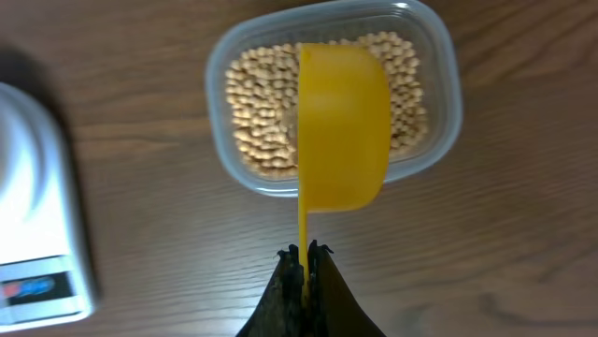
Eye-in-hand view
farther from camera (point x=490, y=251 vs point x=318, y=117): Point x=490, y=251.
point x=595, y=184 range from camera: 26.1 cm.
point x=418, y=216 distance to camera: 26.6 cm.
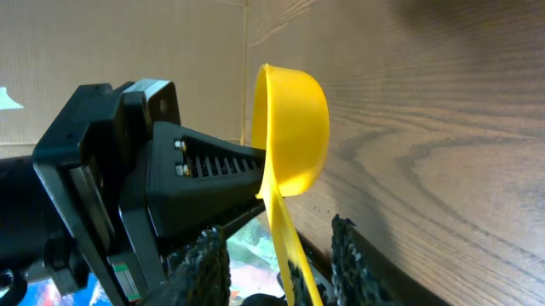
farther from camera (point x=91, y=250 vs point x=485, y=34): Point x=485, y=34.
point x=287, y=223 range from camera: 8.1 cm.
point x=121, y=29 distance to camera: 67.5 cm.
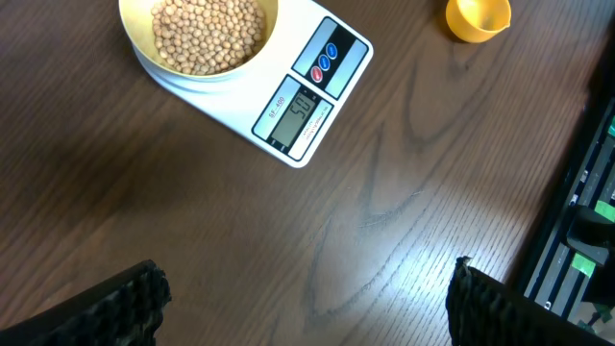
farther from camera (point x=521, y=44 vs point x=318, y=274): Point x=521, y=44.
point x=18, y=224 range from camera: 28.5 cm.
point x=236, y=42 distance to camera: 27.0 cm.
